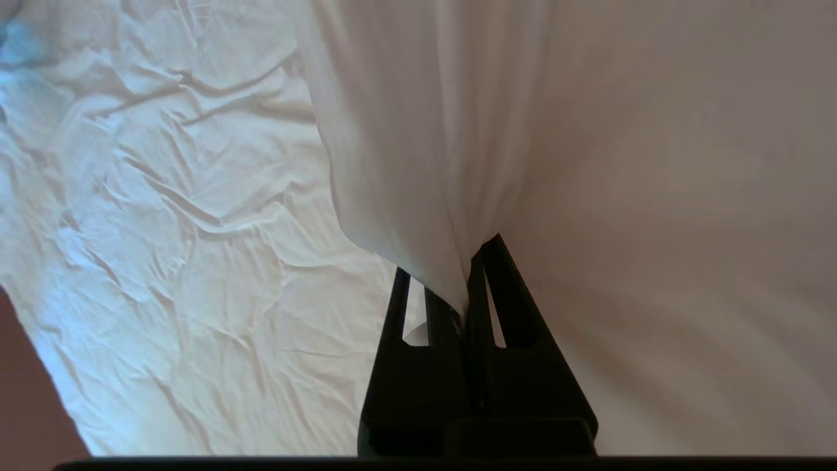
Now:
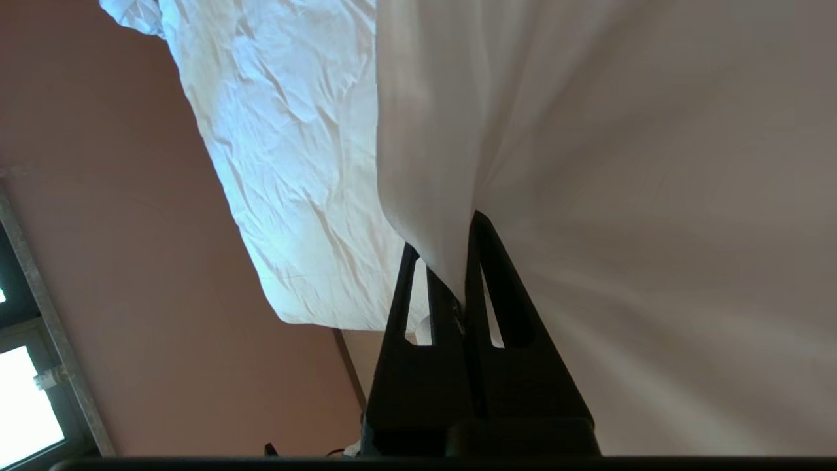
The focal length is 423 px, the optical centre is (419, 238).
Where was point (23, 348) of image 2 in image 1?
out of view
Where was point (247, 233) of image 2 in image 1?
[84, 424]
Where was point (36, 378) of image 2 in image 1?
out of view
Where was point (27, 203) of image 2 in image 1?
out of view
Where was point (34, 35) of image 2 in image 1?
out of view
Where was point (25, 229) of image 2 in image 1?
out of view
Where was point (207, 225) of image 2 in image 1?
[34, 421]
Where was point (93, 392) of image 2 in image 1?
out of view
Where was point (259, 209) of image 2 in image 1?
[96, 394]
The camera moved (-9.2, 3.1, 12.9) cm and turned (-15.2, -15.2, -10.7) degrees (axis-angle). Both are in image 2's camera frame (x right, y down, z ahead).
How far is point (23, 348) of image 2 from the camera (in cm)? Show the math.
Match in image 1: out of view, so can't triangulate
Estimated depth ≈ 152.6 cm
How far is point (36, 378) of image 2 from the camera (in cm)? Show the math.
Match in image 1: out of view, so can't triangulate
Estimated depth ≈ 153.5 cm
